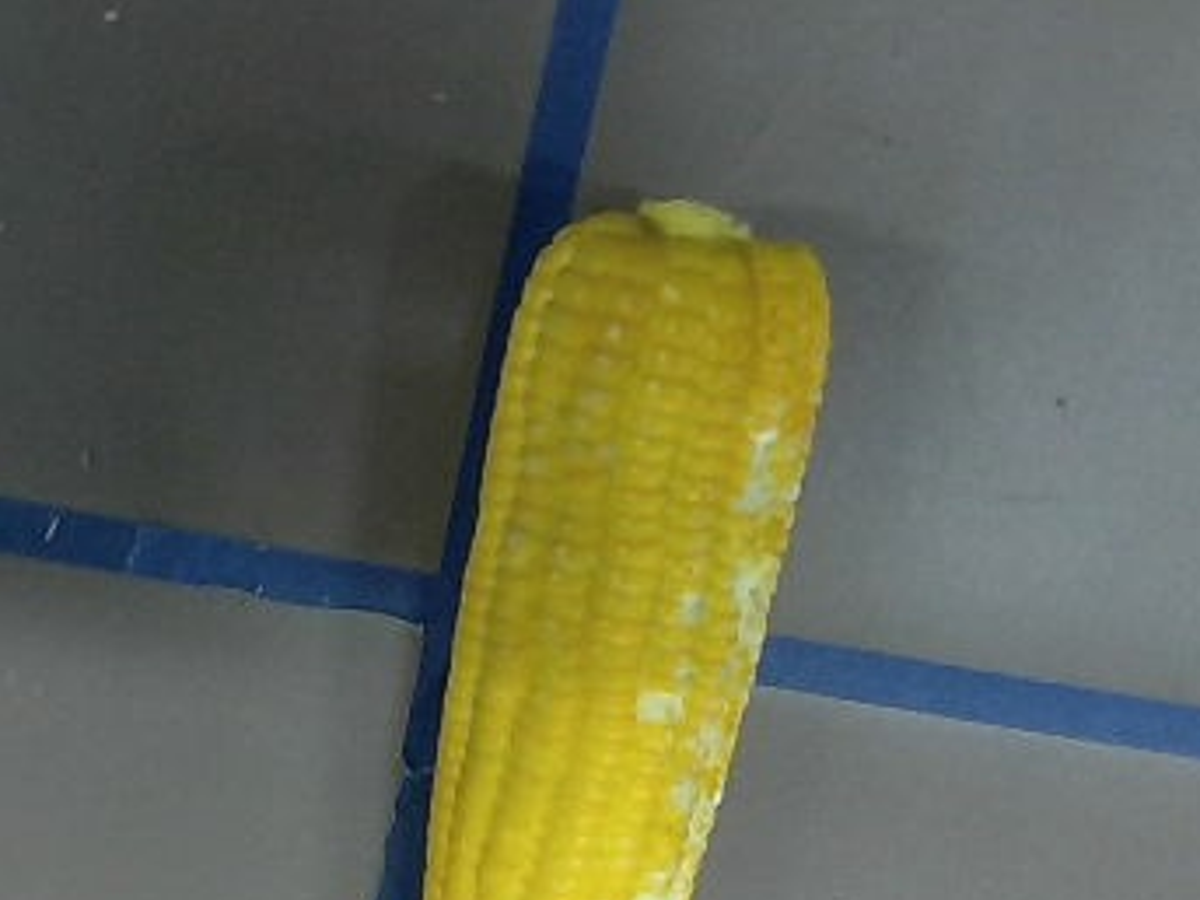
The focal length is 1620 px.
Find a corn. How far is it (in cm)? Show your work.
Location: (669, 337)
Edges: (445, 699), (730, 756)
Size in pixels = √((730 − 445)² + (756 − 699)²) = 291 px
Physical size ≈ 4.6 cm
Distance = focal length × physical size / size in pixels = 1620 × 4.6 / 291 = 25.6 cm
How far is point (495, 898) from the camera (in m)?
0.256
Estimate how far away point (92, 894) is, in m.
0.298
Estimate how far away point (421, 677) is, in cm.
29.2
